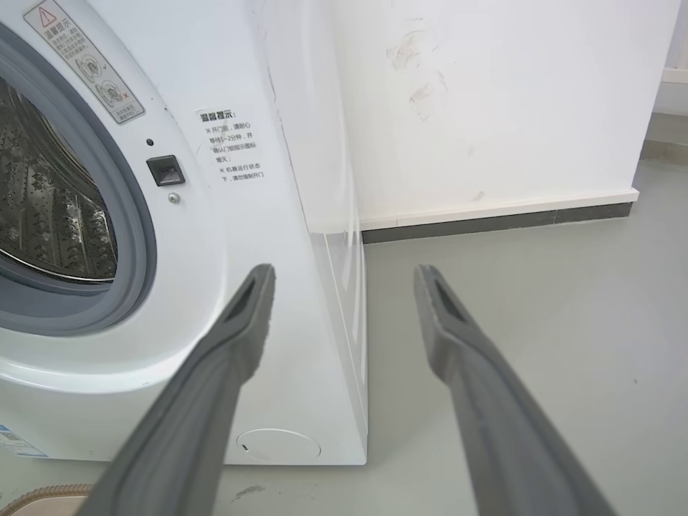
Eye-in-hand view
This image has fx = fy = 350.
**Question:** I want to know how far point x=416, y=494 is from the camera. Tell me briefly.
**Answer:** Point x=416, y=494 lies at roughly 19.1 in from the camera.

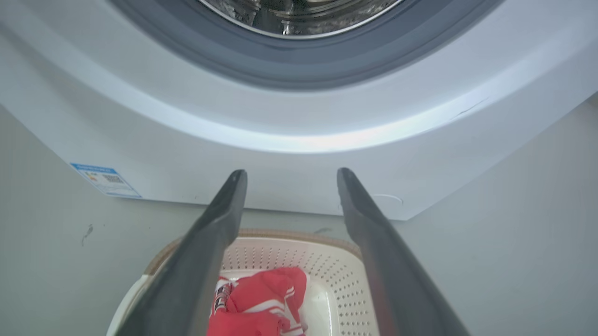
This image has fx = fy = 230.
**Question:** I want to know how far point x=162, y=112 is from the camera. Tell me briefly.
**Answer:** Point x=162, y=112 lies at roughly 9.9 in from the camera.

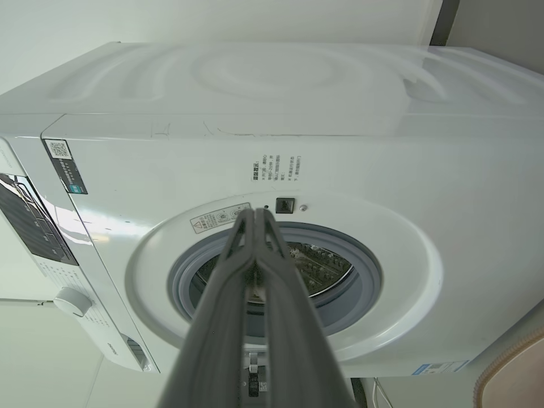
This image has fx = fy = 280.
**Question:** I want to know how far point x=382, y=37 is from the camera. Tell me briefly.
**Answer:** Point x=382, y=37 lies at roughly 29.3 in from the camera.

